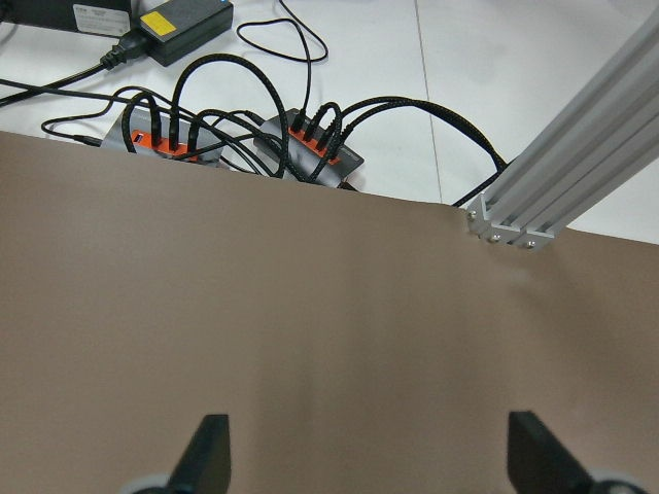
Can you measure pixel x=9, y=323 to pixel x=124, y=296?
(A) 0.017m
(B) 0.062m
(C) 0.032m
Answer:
(B)
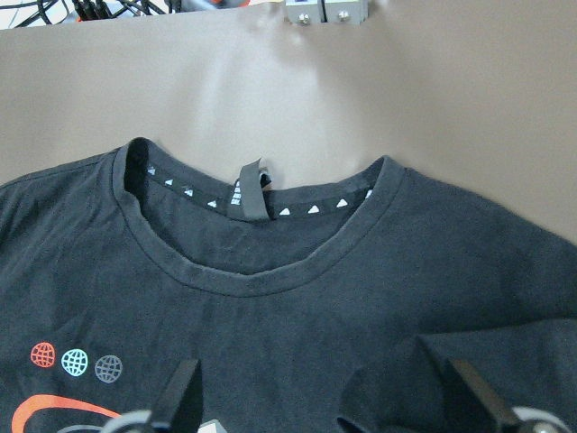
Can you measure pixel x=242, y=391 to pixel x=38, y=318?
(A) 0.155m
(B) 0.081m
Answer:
(A)
